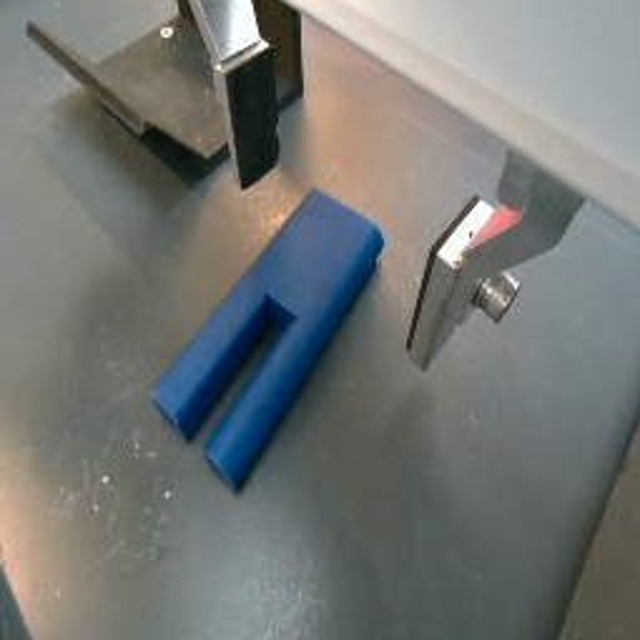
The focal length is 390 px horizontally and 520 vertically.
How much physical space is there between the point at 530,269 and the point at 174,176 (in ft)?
0.602

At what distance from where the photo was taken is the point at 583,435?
0.142 m

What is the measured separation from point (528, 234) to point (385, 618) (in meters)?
0.092

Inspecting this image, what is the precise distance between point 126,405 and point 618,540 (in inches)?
6.64

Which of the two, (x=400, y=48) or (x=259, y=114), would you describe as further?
(x=259, y=114)

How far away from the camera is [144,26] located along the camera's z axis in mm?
292

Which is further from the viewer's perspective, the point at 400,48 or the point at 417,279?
the point at 417,279

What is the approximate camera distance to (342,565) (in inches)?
4.91

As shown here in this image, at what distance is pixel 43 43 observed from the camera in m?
0.212

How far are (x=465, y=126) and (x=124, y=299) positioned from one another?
19.6cm

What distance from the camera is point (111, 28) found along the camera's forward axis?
29.3cm

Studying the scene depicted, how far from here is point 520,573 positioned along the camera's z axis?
0.123 m

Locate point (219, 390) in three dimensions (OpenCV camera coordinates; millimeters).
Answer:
(-38, 20, 148)

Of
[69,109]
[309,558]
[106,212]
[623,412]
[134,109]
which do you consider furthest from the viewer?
[69,109]

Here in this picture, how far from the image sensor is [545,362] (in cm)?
15.6

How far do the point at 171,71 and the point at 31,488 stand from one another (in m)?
0.199

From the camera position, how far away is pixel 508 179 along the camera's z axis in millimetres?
89

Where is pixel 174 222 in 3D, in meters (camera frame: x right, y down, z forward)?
(-0.074, -0.037, 0.197)

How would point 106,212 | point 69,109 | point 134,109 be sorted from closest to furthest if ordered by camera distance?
point 134,109 → point 106,212 → point 69,109

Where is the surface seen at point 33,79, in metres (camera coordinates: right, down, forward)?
(-0.197, -0.125, 0.264)

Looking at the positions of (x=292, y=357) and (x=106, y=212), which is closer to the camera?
(x=292, y=357)

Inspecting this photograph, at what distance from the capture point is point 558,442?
141 mm

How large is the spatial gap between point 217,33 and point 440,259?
10.3 centimetres
